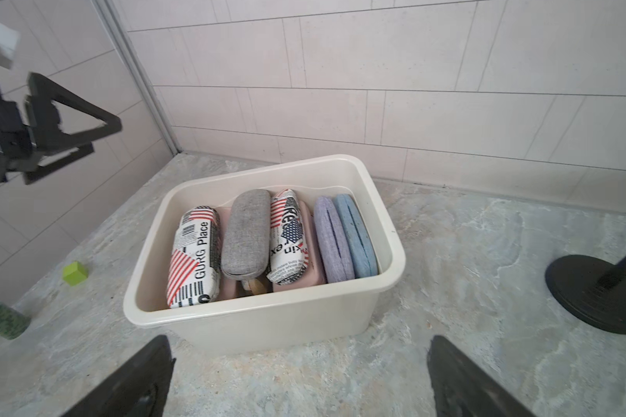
To be level with the storage box near 277,326, the gripper must still advance 17cm.
